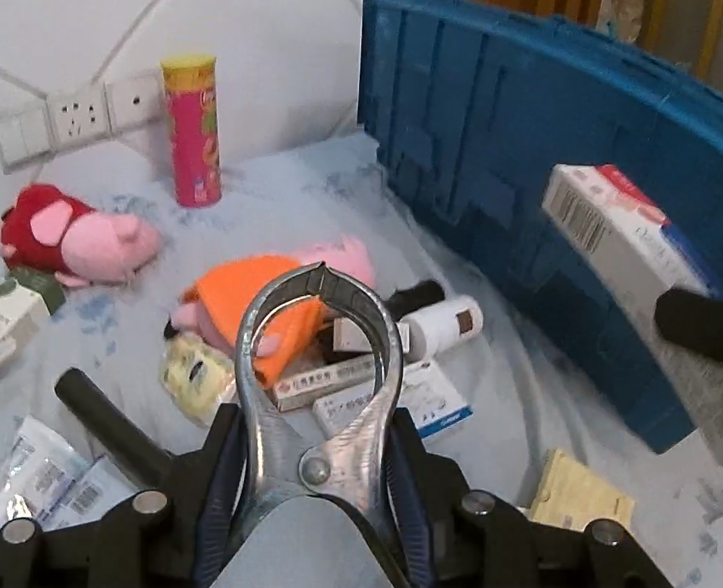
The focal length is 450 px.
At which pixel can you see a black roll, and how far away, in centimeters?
(107, 424), 29.6 centimeters

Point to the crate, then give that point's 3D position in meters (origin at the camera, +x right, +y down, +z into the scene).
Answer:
(565, 153), at (0.168, -0.113, 0.325)

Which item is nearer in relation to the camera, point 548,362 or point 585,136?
point 585,136

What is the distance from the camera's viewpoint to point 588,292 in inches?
13.87

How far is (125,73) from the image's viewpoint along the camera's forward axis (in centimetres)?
49.4

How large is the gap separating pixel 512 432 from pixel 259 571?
24.2cm

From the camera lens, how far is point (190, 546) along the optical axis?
0.215 ft

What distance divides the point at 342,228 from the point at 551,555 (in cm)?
52.1

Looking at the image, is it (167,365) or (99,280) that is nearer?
(167,365)

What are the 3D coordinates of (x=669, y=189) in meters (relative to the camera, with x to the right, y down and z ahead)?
(0.221, -0.074, 0.256)

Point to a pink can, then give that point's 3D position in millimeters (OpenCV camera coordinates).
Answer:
[191, 133], at (-205, -201, 499)

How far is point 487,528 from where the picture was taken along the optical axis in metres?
0.070

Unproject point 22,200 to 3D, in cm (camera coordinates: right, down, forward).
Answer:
(-38.4, -11.1, 39.6)

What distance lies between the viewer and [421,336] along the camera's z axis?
395 millimetres

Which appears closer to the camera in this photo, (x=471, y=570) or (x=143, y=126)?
(x=471, y=570)

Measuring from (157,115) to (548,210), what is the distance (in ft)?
1.890

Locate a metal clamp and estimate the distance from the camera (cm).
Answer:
(315, 468), 9.6 cm

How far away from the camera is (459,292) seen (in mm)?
487

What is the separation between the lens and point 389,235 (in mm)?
568

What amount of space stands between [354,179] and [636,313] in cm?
56.9

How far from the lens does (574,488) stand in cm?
31.3

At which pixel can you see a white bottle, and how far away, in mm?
[449,322], 407 mm

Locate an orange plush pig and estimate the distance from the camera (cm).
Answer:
(229,296), 34.7 cm
